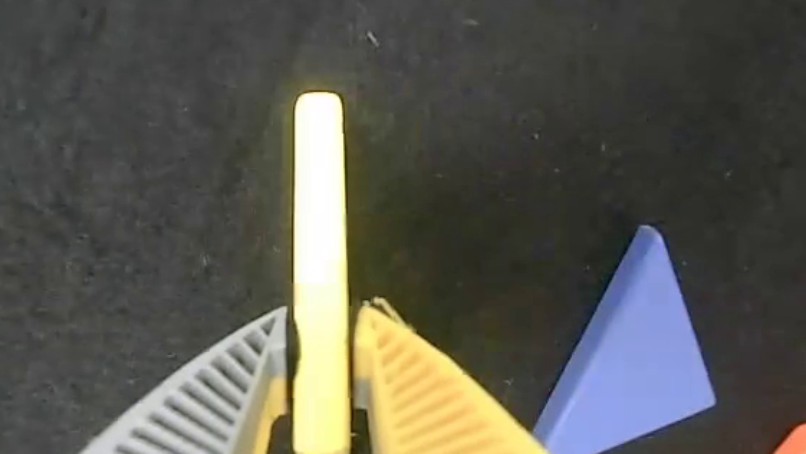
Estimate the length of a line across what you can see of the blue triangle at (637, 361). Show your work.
Physical size ≈ 3.0 cm
Opposite edges: (583, 333), (714, 402)
Size in the image = √((714 − 583)² + (402 − 333)²) = 148 px
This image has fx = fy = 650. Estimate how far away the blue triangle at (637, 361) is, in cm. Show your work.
Distance = focal length × physical size / size in the image = 650 × 3.0 / 148 = 13.2 cm
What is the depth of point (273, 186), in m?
0.128
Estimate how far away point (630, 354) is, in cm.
13.5
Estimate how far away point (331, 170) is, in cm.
12.1
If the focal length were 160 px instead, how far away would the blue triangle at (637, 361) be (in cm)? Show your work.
Distance = focal length × physical size / size in the image = 160 × 3.0 / 148 = 3.2 cm
